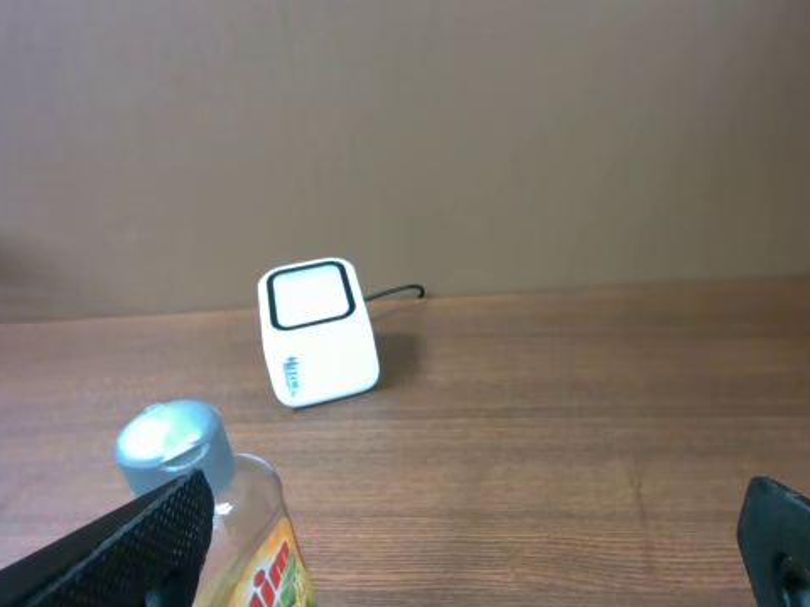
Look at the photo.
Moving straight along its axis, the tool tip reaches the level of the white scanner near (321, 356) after 32 centimeters.
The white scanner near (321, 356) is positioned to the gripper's left.
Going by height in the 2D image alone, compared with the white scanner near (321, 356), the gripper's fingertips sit lower.
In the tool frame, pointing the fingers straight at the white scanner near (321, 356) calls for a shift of 13 centimeters to the left and 16 centimeters down.
